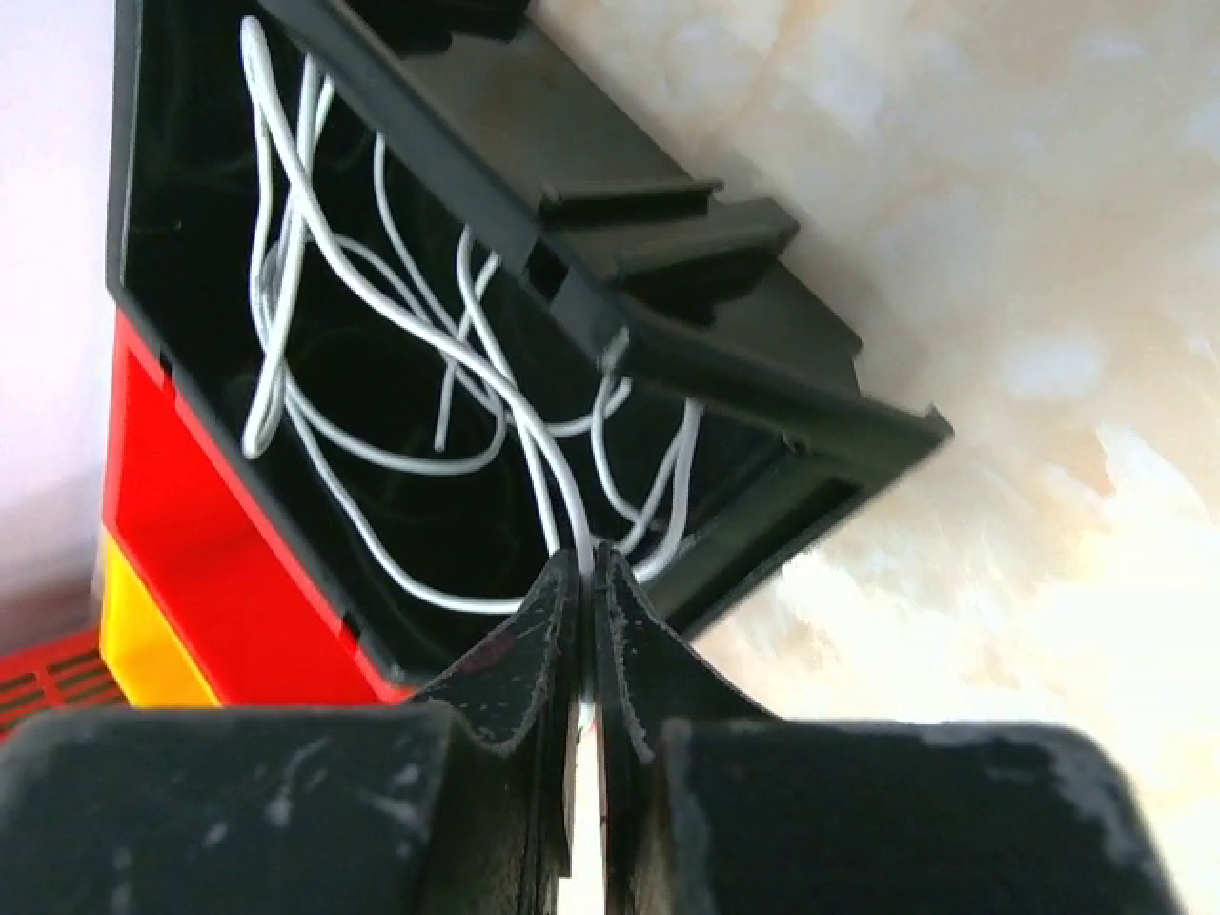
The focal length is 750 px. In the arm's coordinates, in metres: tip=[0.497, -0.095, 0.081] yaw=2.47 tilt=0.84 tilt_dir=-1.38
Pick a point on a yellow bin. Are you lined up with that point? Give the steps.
Yellow bin: pixel (149, 662)
Where the gripper would land, going straight down: (734, 484)
Offset right in the image ≈ -0.280 m
Offset up in the image ≈ -0.152 m
Image right, in the arm's axes = (cos(yaw), sin(yaw)) = (cos(2.47), sin(2.47)) = (-0.783, 0.622)
Image up, in the arm's axes = (-sin(yaw), cos(yaw)) = (-0.622, -0.783)
Move = offset right × image right + offset up × image up = -0.280 × (-0.783, 0.622) + (-0.152) × (-0.622, -0.783) = (0.314, -0.055) m
Goal = tip + move = (0.497, -0.095) + (0.314, -0.055) = (0.811, -0.150) m
Length of the move = √(0.314² + (-0.055)²) = 0.319 m
Lined up (within 0.02 m)? 0.319 ≥ 0.02, so no
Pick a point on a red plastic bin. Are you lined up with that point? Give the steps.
Red plastic bin: pixel (248, 610)
Where the gripper would land, going straight down: (734, 484)
Offset right in the image ≈ -0.176 m
Offset up in the image ≈ -0.085 m
Image right, in the arm's axes = (cos(yaw), sin(yaw)) = (cos(2.47), sin(2.47)) = (-0.783, 0.622)
Image up, in the arm's axes = (-sin(yaw), cos(yaw)) = (-0.622, -0.783)
Move = offset right × image right + offset up × image up = -0.176 × (-0.783, 0.622) + (-0.085) × (-0.622, -0.783) = (0.191, -0.043) m
Goal = tip + move = (0.497, -0.095) + (0.191, -0.043) = (0.688, -0.138) m
Length of the move = √(0.191² + (-0.043)²) = 0.196 m
Lined up (within 0.02 m)? 0.196 ≥ 0.02, so no
